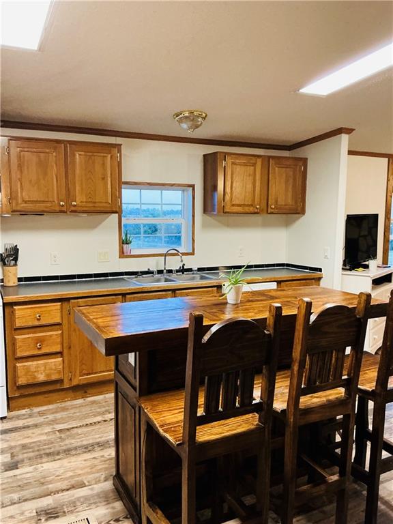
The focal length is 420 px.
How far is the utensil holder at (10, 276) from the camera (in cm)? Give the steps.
Edges: (10, 265), (10, 286)
True size ~ 17.9 cm
Size in the image = 286 - 265 = 21 px
Depth = focal length * true size / size in the image = 420 * 17.9 / 21 = 358.0 cm
